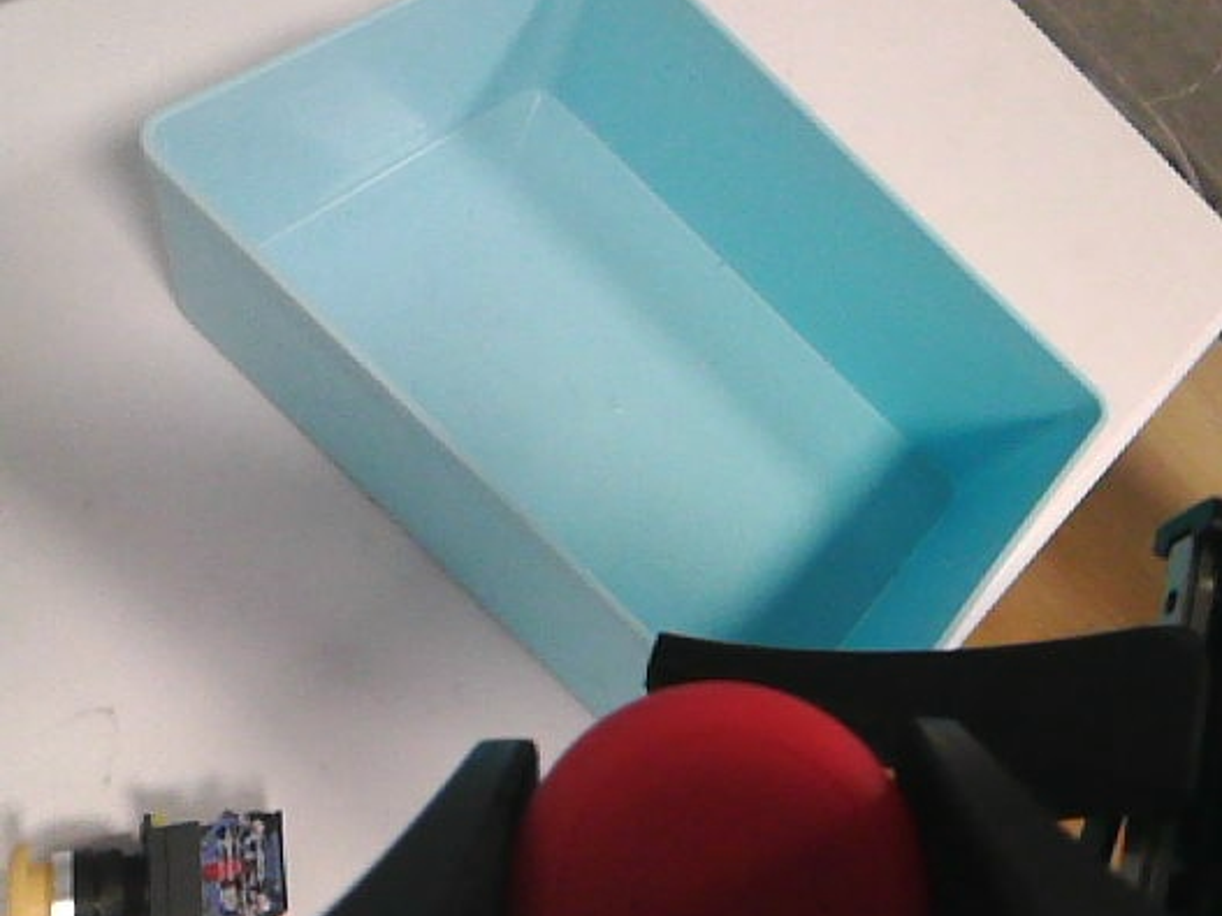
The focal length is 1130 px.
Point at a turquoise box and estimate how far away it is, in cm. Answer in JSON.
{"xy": [518, 233], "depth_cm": 52.0}
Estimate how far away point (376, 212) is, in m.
0.494
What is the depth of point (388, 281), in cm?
48.4
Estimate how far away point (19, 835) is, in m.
0.357
